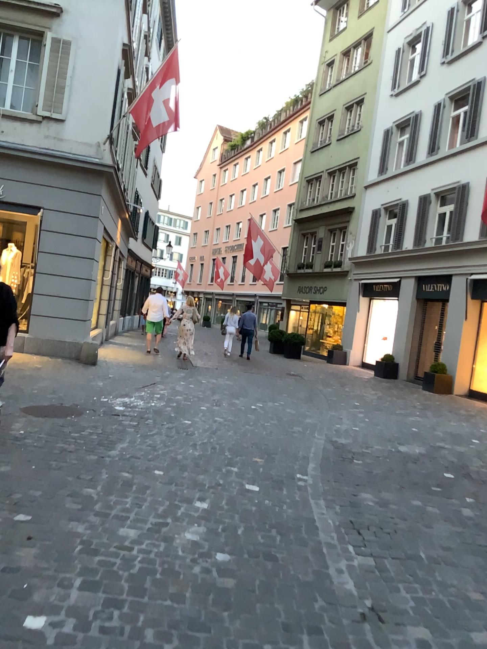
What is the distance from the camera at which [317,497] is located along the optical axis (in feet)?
14.1

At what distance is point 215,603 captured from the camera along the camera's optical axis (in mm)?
2479

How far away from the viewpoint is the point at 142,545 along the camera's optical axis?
9.61 feet

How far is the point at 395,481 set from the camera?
500 centimetres

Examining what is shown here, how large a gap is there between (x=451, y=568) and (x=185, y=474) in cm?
204

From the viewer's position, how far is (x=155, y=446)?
16.3ft

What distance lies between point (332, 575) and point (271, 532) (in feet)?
1.83

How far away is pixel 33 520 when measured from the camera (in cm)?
303

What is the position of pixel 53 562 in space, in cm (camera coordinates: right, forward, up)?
(-91, 258, -118)

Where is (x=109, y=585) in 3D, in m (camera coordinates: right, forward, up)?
(-0.61, 2.47, -1.23)

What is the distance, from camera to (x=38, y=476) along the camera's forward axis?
3740 mm

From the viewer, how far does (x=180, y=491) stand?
12.7ft

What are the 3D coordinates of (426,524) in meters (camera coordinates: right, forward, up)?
(1.35, 3.97, -1.53)

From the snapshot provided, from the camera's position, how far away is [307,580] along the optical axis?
286 cm
